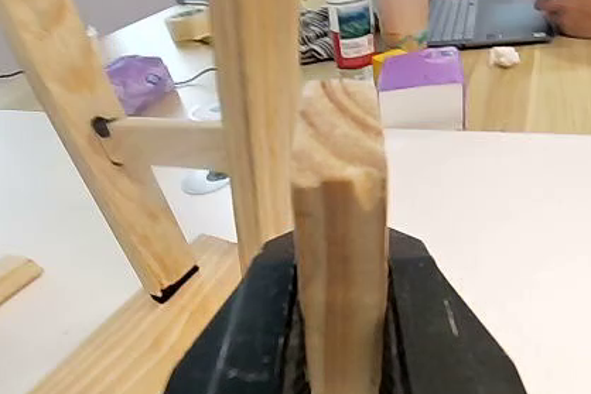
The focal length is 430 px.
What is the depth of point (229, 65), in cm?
15.9
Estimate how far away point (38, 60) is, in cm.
23.1
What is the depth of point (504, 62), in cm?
62.1
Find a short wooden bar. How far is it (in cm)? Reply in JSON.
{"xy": [338, 294], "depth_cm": 6.6}
